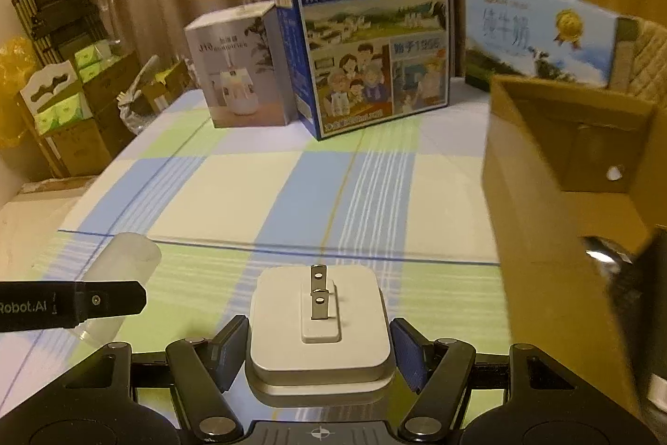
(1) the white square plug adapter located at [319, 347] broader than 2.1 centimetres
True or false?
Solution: True.
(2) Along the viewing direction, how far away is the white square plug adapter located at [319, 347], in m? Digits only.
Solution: 0.117
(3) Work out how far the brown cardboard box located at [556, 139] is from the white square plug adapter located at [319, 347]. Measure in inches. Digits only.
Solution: 13.1
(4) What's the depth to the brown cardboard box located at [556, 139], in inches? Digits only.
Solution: 11.5
